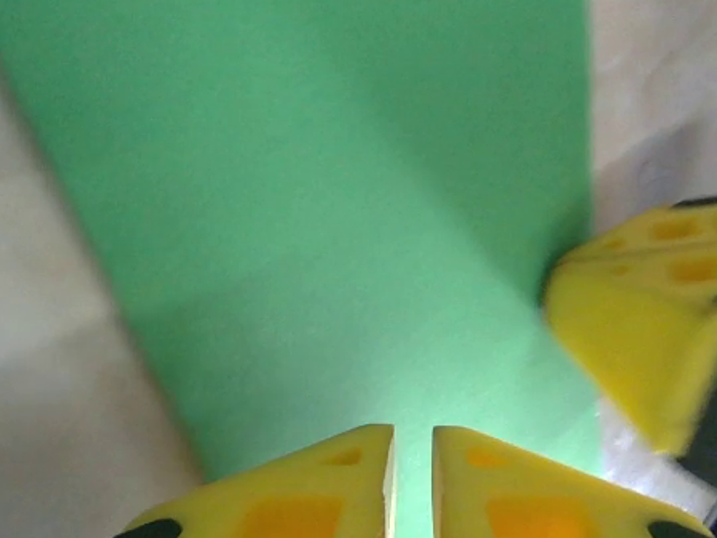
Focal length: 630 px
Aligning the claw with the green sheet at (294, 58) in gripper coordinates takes 1.5 cm to the left and 5.6 cm up.
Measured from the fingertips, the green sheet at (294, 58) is 5.9 cm away.
